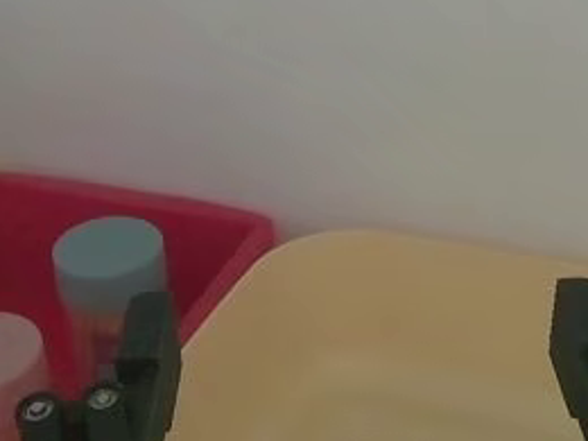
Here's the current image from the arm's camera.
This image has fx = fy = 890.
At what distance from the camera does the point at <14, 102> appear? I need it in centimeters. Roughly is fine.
49

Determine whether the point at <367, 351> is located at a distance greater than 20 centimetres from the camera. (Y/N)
Y

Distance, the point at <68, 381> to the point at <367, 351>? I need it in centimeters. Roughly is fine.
15

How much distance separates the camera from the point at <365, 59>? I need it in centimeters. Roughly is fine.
40

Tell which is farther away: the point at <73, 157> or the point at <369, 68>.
point at <73, 157>

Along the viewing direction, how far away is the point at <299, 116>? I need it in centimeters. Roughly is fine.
43

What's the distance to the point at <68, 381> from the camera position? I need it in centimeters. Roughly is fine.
45

